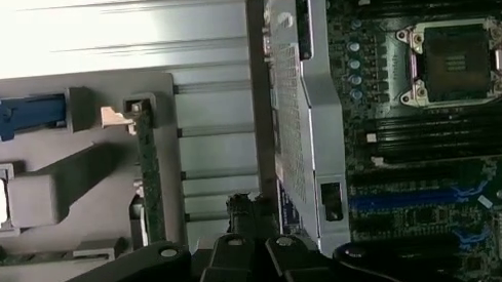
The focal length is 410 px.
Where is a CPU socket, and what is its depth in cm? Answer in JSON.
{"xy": [457, 66], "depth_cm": 35.1}
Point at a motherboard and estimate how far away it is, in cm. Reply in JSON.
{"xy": [442, 47], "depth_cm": 35.0}
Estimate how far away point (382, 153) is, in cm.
34.7
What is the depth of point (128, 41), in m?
0.367
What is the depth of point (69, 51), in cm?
36.8
